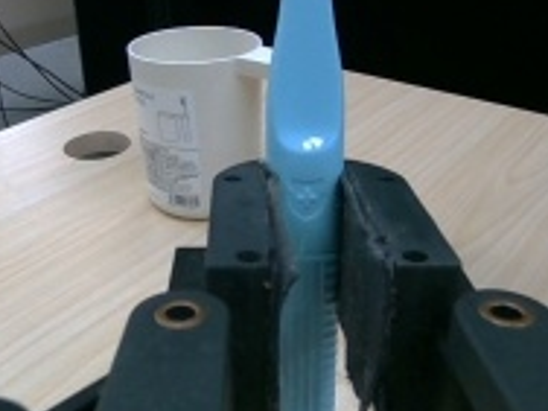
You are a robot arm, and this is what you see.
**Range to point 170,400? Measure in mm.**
Looks like 58 millimeters.

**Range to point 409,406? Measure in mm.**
Looks like 81 millimeters.

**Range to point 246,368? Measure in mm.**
Looks like 77 millimeters.

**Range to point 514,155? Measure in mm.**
Looks like 454 millimeters.

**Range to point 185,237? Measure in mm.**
Looks like 359 millimeters.

